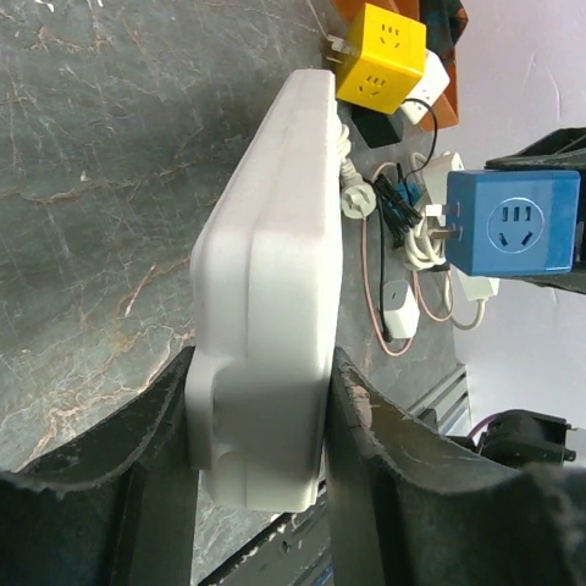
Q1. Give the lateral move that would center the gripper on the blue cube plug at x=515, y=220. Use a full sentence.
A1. Measured left/right from the fingertips, the blue cube plug at x=515, y=220 sits 6 inches to the right.

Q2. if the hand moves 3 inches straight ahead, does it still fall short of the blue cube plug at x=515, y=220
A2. yes

